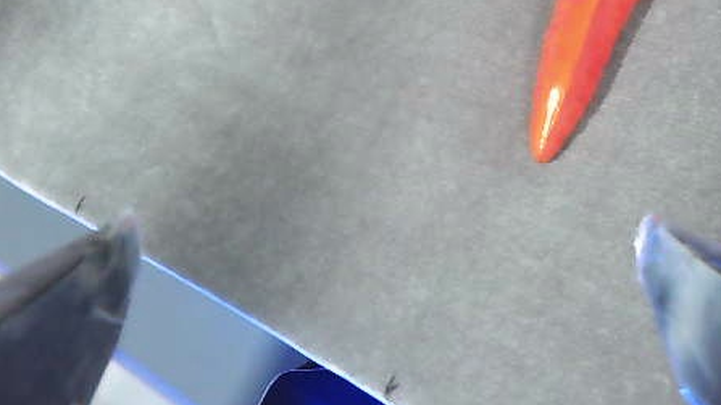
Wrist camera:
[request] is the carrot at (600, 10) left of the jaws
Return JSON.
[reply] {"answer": false}
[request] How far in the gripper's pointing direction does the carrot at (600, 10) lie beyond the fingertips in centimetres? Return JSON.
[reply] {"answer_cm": 20.4}
